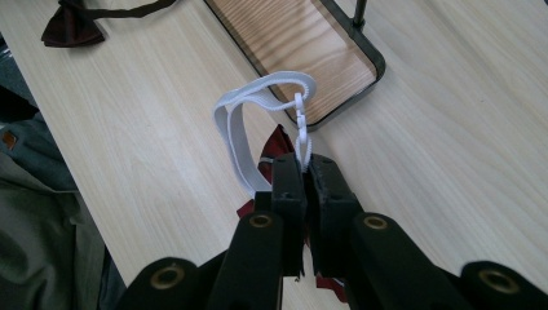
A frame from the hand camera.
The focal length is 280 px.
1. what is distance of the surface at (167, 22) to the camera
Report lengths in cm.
30.8 cm
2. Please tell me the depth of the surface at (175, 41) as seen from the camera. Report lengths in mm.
304 mm
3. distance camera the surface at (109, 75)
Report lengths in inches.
12.2 in
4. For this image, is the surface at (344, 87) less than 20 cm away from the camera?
no
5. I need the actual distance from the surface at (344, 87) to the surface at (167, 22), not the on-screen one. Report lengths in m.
0.206 m
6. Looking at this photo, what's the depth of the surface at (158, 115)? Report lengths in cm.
29.8 cm
